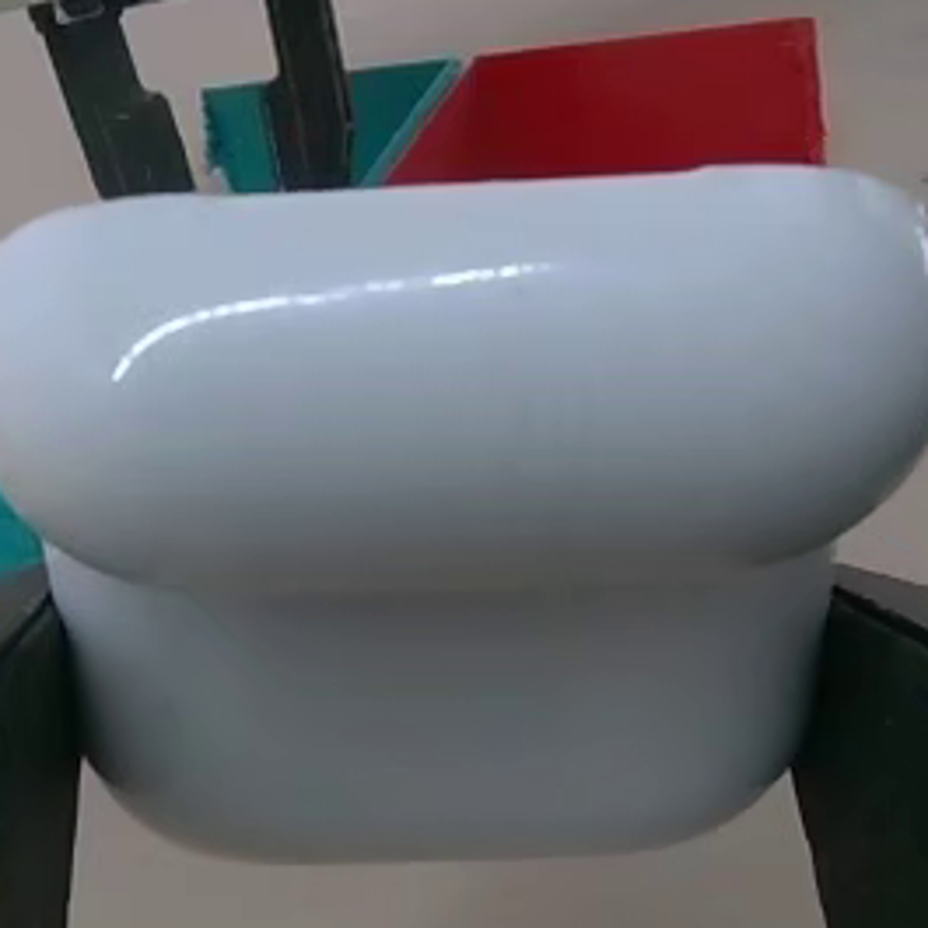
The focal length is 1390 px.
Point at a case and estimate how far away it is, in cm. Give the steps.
Location: (460, 530)
Endpoints: (44, 542), (887, 500)
Span in pixels = √((887 - 44)² + (542 - 500)²) = 844 px
Physical span ≈ 4.4 cm
Depth = focal length · physical span / span in pixels = 1390 · 4.4 / 844 = 7.2 cm
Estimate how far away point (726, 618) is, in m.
0.083
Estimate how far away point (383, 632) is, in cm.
8.4
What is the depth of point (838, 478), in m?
0.069
